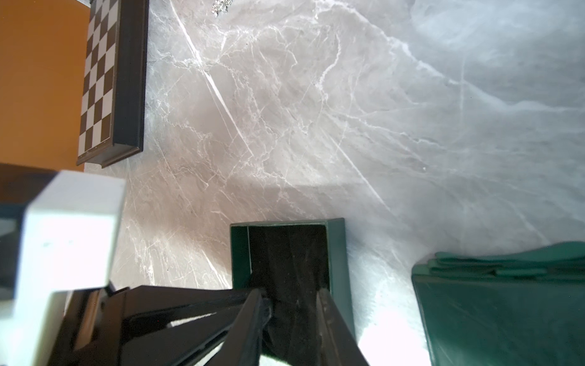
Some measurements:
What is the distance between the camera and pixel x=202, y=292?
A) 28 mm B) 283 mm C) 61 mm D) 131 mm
D

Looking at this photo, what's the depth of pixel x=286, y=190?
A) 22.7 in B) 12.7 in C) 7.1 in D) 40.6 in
C

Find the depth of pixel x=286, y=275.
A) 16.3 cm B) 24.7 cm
A

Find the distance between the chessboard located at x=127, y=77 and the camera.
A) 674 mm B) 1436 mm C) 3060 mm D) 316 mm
D

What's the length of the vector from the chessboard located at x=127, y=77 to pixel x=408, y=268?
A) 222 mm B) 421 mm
B

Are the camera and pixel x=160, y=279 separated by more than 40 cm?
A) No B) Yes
A

